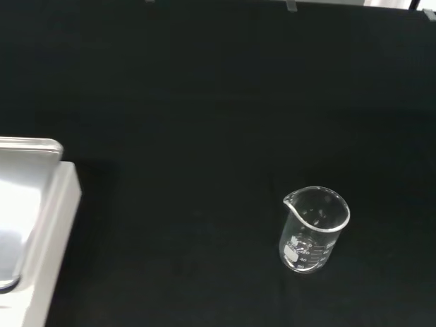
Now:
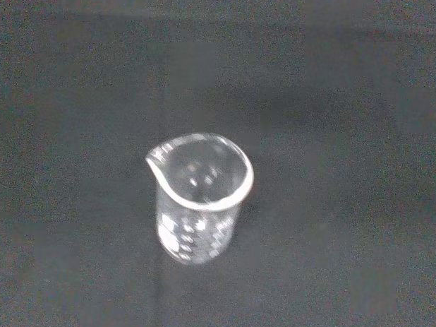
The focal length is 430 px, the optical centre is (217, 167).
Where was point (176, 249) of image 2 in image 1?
[295, 260]
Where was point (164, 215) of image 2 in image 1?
[292, 236]
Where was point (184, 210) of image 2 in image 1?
[307, 231]
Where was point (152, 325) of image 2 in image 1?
[281, 306]
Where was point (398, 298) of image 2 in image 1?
out of view
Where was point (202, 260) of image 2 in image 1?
[311, 269]
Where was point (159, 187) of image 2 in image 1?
[291, 216]
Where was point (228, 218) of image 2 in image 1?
[334, 240]
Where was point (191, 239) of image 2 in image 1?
[308, 252]
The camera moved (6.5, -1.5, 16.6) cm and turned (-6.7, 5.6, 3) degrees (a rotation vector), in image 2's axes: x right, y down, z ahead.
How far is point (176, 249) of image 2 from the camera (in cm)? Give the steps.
Match in image 1: (295, 260)
Lens distortion: small
Corrected for the turn = (295, 260) rotated by (6.7, -5.6, -3) degrees = (255, 205)
Shift in x = 255 - 176 = 79 px
Pixels from centre = 255 - 217 = 38 px
Depth = (focal length × move right - pixels from centre × move ahead) / shift = (430 × 6.5 - 38 × 16.6) / 79 = (2795 - 630.8) / 79 = 2164.2 / 79 = 27.4 cm
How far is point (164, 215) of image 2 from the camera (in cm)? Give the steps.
Match in image 1: (292, 236)
Lens distortion: small
Corrected for the turn = (292, 236) rotated by (6.7, -5.6, -3) degrees = (251, 182)
Shift in x = 251 - 164 = 87 px
Pixels from centre = 251 - 217 = 34 px
Depth = (focal length × move right - pixels from centre × move ahead) / shift = (430 × 6.5 - 34 × 16.6) / 87 = (2795 - 564.4) / 87 = 2230.6 / 87 = 25.6 cm
